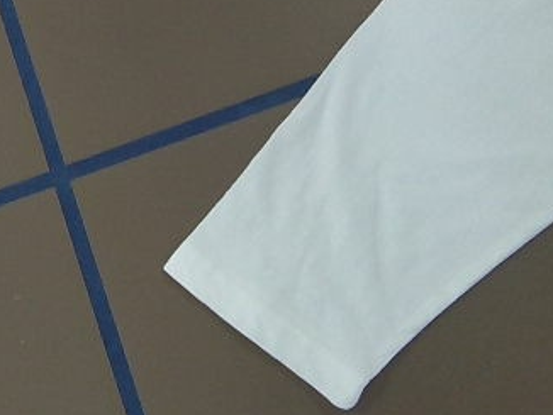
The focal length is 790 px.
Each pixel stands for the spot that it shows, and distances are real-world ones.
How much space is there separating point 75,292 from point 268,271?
0.375ft

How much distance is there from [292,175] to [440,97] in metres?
0.099

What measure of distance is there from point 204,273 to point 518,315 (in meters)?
0.179

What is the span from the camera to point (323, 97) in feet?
1.570

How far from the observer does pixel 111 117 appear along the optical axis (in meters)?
0.472

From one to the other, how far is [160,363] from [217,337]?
0.120 ft

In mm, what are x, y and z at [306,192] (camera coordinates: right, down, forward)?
(17, -9, 472)

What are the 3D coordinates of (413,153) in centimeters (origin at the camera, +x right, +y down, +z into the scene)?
(8.0, -3.2, 47.7)

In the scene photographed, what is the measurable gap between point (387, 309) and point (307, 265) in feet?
0.167

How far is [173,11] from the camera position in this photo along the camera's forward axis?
481 millimetres

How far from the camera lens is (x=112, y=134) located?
1.545 ft

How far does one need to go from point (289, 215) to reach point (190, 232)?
5.9 cm

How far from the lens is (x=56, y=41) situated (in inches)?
18.71

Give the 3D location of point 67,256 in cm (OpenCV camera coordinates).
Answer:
(-12.4, 3.0, 46.2)

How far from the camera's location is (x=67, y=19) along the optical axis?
1.565 ft

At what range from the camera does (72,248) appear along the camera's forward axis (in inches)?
18.20

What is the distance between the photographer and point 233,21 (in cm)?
48.2

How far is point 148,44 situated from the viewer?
47.8 centimetres
